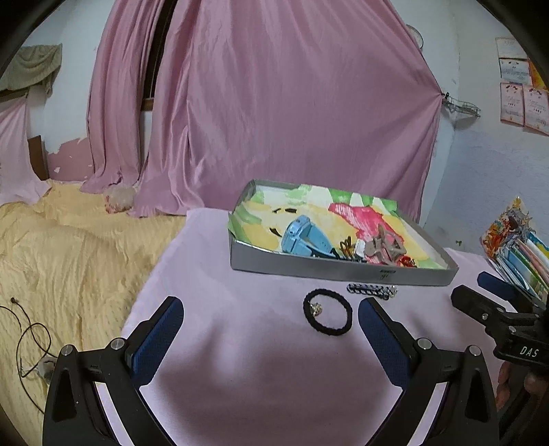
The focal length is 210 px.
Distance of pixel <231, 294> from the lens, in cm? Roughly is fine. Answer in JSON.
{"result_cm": 20}
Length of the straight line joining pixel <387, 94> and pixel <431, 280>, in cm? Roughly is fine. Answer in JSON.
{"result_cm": 106}
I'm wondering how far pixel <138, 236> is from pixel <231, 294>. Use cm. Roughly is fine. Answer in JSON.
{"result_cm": 66}
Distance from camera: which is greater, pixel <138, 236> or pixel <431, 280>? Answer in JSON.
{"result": "pixel <138, 236>"}
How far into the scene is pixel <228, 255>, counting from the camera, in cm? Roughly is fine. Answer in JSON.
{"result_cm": 25}
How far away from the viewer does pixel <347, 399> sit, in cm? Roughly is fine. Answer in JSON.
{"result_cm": 12}
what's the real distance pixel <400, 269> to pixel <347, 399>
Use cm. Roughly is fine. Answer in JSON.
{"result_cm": 16}
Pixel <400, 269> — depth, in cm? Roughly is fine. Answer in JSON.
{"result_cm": 22}
